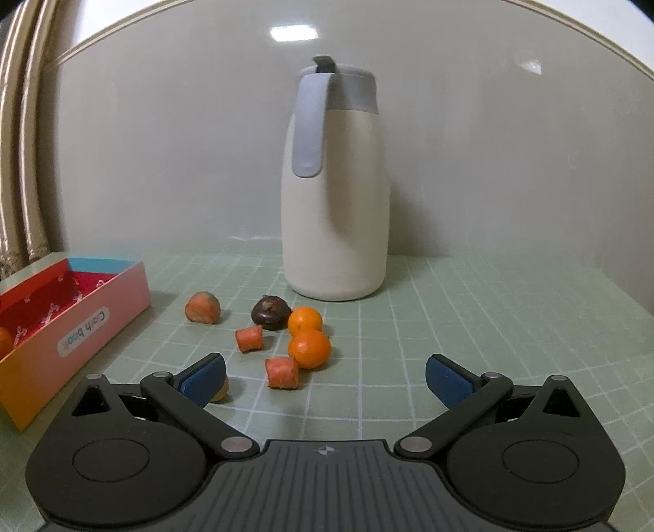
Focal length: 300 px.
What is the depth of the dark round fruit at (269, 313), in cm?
29.1
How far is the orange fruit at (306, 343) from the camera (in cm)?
22.5
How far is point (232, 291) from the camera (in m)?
0.367
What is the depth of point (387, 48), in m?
0.384
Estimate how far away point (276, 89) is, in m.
0.432
